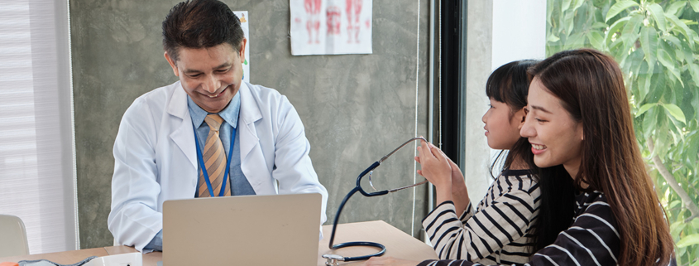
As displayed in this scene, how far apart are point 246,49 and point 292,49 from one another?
24cm

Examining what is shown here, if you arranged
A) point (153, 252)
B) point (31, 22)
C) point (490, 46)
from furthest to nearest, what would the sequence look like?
point (490, 46) → point (31, 22) → point (153, 252)

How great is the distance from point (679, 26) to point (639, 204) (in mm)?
986

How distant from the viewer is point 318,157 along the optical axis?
3033mm

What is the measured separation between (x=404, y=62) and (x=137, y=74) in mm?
1463

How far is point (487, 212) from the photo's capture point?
135cm

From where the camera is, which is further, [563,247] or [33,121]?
[33,121]

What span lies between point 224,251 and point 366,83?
2.02 metres

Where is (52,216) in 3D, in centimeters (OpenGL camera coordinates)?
(-137, -39, -248)

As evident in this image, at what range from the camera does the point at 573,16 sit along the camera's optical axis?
2.30m

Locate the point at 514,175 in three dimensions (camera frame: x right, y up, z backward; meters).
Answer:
(0.44, -0.11, -1.43)

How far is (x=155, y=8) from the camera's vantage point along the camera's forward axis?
102 inches

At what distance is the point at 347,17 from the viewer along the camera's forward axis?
118 inches

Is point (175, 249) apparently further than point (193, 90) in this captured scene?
No

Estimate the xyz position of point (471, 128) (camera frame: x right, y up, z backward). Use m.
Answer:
(0.69, 0.03, -3.07)

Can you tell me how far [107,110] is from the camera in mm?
2568

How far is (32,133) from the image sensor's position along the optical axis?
2.43 metres

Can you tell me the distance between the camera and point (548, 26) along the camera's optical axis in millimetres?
2457

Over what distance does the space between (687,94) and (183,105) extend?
5.70 ft

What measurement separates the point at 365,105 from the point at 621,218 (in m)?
2.07

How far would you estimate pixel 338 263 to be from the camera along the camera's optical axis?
1500mm

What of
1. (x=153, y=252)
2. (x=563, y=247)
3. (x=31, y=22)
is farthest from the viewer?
(x=31, y=22)

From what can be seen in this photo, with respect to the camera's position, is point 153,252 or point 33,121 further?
point 33,121
